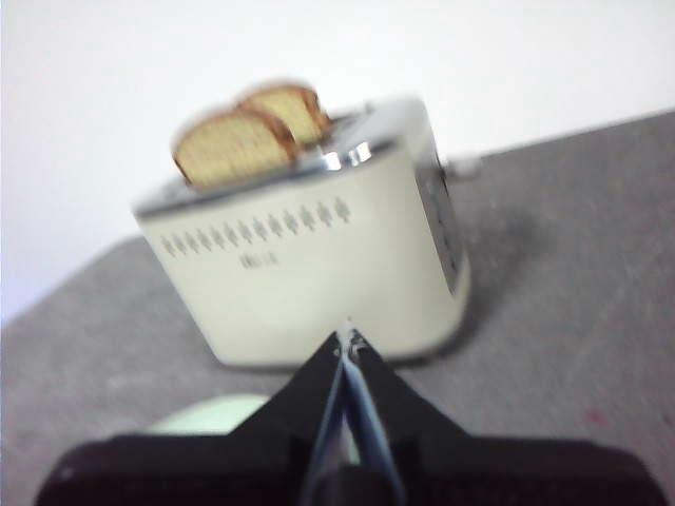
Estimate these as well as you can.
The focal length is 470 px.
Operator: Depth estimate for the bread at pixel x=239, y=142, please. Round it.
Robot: 34 cm.
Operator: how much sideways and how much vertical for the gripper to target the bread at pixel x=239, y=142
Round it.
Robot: Left: 8 cm and up: 2 cm.
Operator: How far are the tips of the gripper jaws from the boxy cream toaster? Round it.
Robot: 20 cm.
